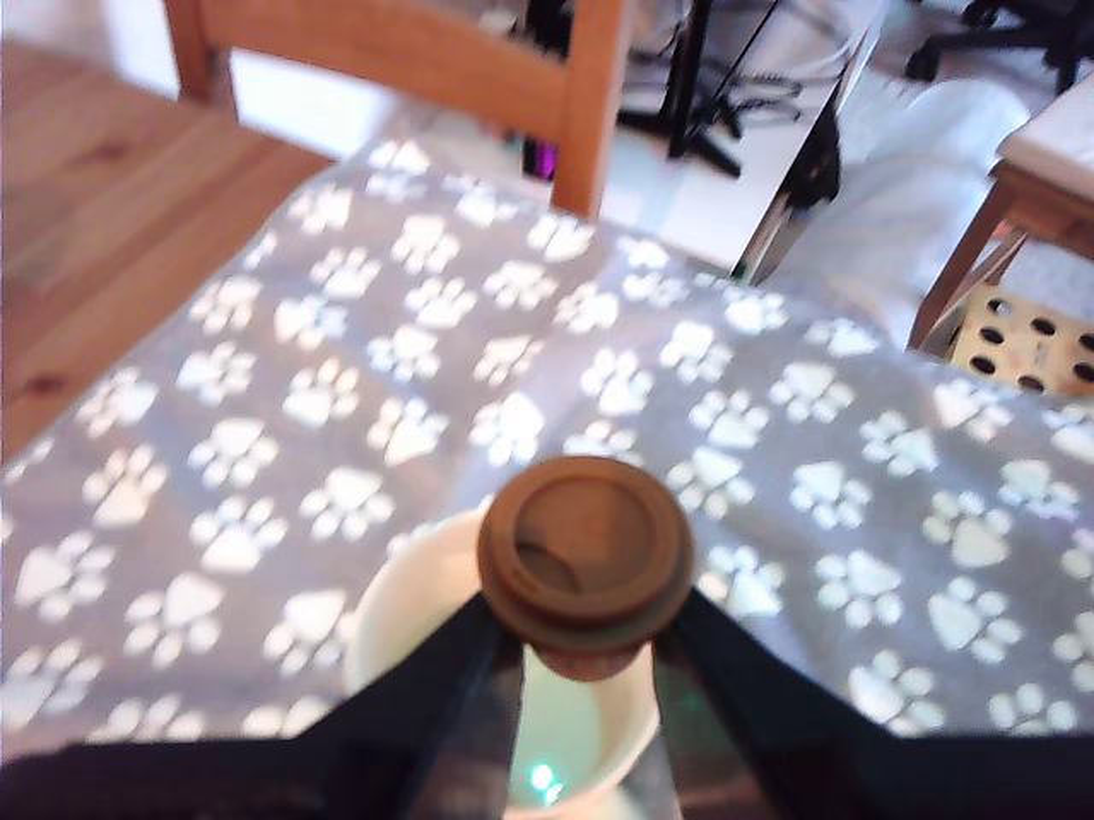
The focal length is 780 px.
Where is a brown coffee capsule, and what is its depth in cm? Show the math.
Location: (587, 547)
Edge pixels: (510, 484), (660, 629)
Span in pixels = √((660 − 510)² + (629 − 484)²) = 209 px
Actual span ≈ 2.6 cm
Distance = focal length × actual span / span in pixels = 780 × 2.6 / 209 = 9.7 cm
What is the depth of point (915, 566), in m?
0.302
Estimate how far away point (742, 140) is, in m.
1.042
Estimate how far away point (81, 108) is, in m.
0.457
